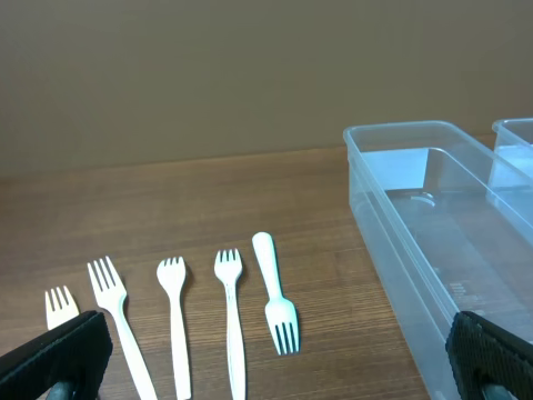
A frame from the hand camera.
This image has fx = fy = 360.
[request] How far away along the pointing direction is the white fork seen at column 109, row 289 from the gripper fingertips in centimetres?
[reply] ~21.1 centimetres
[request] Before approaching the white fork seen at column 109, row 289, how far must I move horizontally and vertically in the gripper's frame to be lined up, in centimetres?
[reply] 17.1 centimetres left, then 16.3 centimetres down
